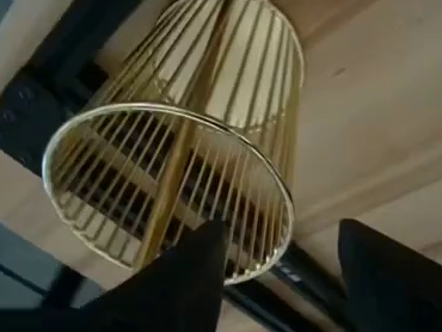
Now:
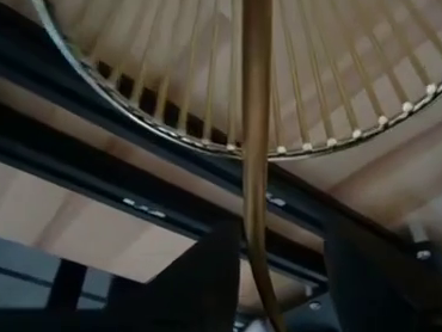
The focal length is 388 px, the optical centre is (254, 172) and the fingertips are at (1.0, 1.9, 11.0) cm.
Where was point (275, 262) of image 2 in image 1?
[275, 324]
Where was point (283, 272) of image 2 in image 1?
out of view
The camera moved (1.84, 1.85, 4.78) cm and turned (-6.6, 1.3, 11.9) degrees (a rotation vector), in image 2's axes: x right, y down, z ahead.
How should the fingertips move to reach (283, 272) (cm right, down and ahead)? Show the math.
Match in image 1: out of view, so can't triangulate
Depth by eye: about 30.2 cm
Right of the camera = (x - centre x) * depth / focal length = (283 - 254) * 30.2 / 388 = 2.3 cm
Down from the camera = (y - centre y) * depth / focal length = (272 - 172) * 30.2 / 388 = 7.8 cm
Offset = (right, down, depth) - fingertips = (2.3, 7.8, 30.2) - (1.0, 1.9, 11.0) = (1.3, 5.9, 19.2) cm
Between the fingers? no
